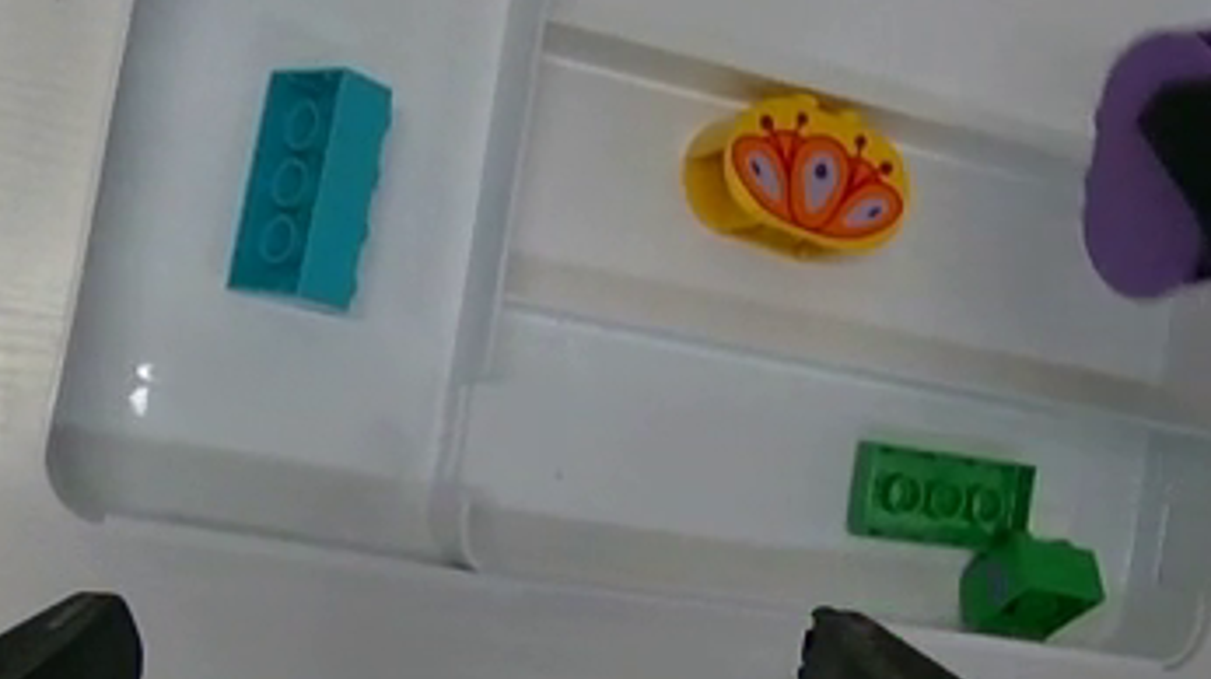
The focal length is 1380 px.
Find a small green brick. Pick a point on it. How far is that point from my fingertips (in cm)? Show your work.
Where the fingertips would meet: pixel (454, 632), depth ~ 14.9 cm
Small green brick: pixel (1027, 586), depth ~ 43.9 cm
Forward = object depth - fingertip depth = 43.9 - 14.9 = 29.0 cm
Right of the fingertips ~ 17.1 cm
Down from the fingertips ~ 1.8 cm
Straight-line distance = sqrt(forward**2 + right**2 + down**2) = sqrt(29.0**2 + 17.1**2 + 1.8**2) = 33.7 cm
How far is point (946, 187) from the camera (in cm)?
46.2
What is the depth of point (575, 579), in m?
0.431
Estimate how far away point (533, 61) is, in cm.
41.0
